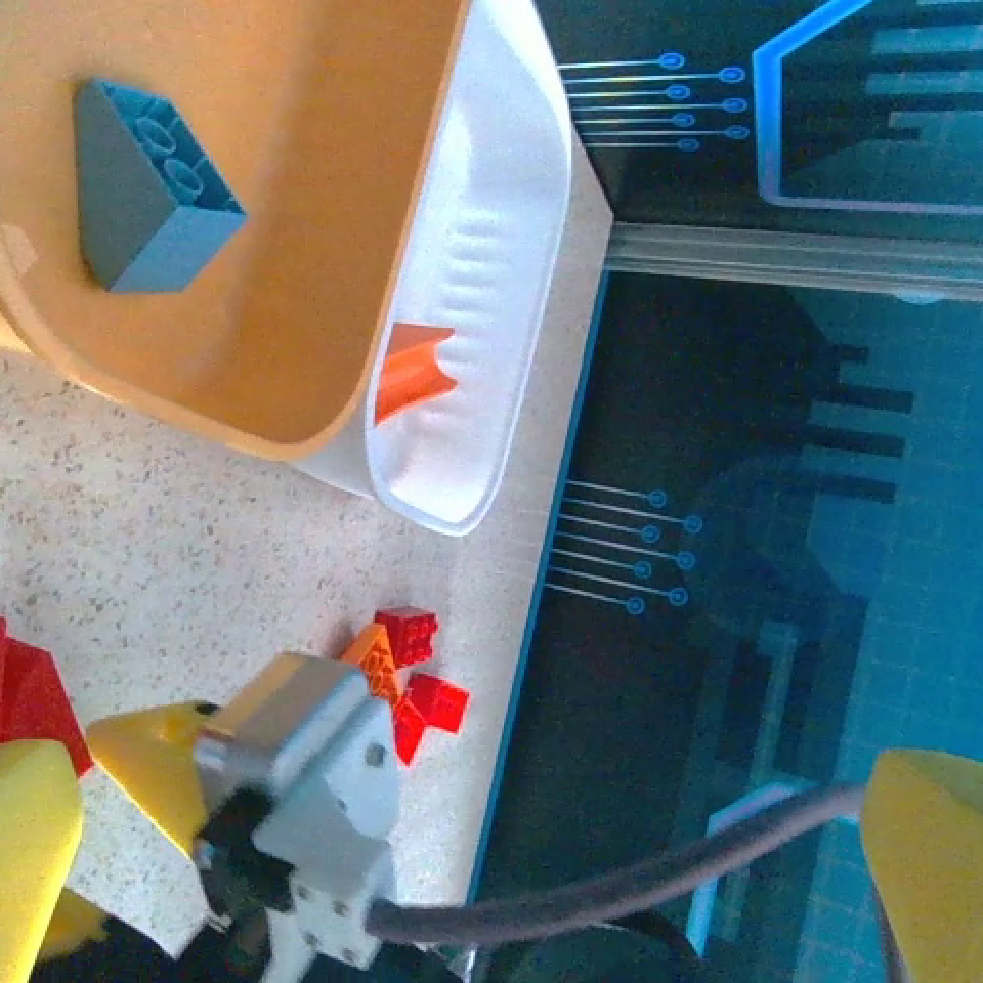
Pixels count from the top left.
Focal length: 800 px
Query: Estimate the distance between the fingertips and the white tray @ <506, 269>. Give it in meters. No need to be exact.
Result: about 0.40 meters
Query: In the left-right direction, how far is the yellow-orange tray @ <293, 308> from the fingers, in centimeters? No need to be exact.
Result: left: 7 centimeters
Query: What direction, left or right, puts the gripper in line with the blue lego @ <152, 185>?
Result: left
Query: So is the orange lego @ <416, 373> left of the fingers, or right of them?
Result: left
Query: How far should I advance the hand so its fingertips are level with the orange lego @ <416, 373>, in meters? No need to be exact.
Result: about 0.33 meters
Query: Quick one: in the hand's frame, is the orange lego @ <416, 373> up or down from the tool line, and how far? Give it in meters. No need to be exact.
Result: down: 0.06 meters
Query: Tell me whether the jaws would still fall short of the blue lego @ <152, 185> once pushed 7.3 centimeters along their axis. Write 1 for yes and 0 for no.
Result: 1
